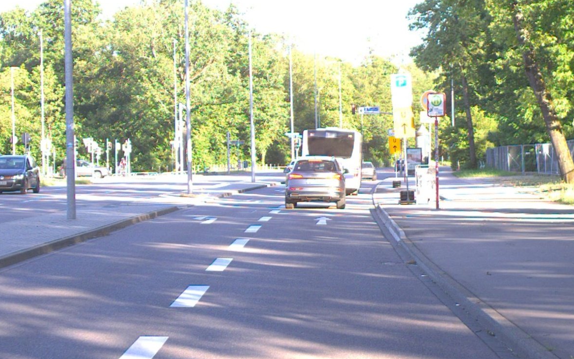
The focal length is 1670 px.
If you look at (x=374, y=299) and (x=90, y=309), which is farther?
(x=374, y=299)

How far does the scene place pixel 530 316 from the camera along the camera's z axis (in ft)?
49.0

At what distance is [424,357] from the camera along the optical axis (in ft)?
42.4

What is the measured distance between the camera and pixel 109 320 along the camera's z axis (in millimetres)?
15591

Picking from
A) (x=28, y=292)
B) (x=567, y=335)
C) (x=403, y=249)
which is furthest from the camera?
(x=403, y=249)

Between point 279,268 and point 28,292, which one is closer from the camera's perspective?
point 28,292

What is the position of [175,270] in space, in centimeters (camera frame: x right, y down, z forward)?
(-149, 121, 2233)

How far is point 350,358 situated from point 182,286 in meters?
6.95

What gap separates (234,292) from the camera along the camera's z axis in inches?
743

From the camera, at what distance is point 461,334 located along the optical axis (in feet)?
48.1

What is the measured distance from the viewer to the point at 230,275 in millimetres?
21499

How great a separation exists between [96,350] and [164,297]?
15.6ft

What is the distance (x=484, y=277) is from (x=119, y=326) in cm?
615

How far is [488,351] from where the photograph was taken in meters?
13.2

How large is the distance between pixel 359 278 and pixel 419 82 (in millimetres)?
28919

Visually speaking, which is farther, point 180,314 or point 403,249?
point 403,249

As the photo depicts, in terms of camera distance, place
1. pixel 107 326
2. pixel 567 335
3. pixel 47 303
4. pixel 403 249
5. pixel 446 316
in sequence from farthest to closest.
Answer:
pixel 403 249 → pixel 47 303 → pixel 446 316 → pixel 107 326 → pixel 567 335

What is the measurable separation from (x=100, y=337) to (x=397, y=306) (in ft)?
13.8

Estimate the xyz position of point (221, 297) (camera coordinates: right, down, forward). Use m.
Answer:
(-0.72, 1.29, 18.24)

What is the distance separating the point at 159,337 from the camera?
14.2m

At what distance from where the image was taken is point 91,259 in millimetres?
24157

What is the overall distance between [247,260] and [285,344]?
1095 cm

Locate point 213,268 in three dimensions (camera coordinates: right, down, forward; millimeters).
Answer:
(-1002, 1203, 22612)
